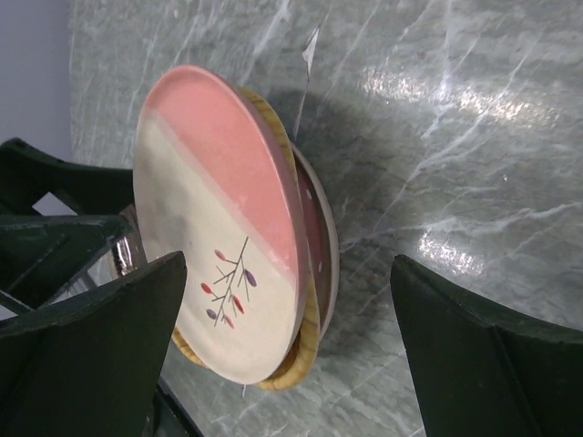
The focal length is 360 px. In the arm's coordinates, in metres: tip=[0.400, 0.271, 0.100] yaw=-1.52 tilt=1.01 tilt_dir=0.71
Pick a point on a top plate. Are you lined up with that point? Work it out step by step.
Top plate: pixel (215, 188)
Spot straight below the gripper: (390, 233)
Offset right in the picture ≈ -0.086 m
Offset up in the picture ≈ 0.025 m
Picture right, in the arm's axes = (cos(yaw), sin(yaw)) = (cos(-1.52), sin(-1.52)) = (0.051, -0.999)
Picture up, in the arm's axes = (-sin(yaw), cos(yaw)) = (0.999, 0.051)
Move = offset right × picture right + offset up × picture up = -0.086 × (0.051, -0.999) + 0.025 × (0.999, 0.051) = (0.021, 0.087) m
Goal = tip + move = (0.400, 0.271) + (0.021, 0.087) = (0.421, 0.358) m
Length of the move = √(0.021² + 0.087²) = 0.089 m
Lined up (within 0.02 m)? 0.089 ≥ 0.02, so no
